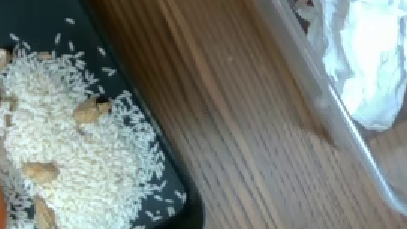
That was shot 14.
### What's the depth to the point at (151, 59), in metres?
Around 0.309 m.

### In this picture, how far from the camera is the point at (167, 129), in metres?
Estimated at 0.314 m.

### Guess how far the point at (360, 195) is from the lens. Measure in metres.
Approximately 0.327 m.

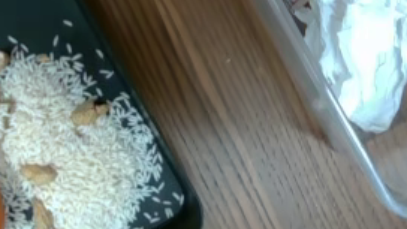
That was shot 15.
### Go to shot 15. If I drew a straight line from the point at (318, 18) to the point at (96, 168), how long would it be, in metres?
Somewhere around 0.160 m.

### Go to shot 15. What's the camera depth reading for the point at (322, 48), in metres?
Close to 0.276 m.

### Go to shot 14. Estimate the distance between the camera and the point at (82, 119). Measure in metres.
About 0.302 m.

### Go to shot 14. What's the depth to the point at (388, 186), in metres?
The depth is 0.224 m.

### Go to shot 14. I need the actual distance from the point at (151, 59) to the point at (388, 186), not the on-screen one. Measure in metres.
Straight line: 0.160 m.

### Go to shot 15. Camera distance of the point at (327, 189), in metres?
Around 0.326 m.

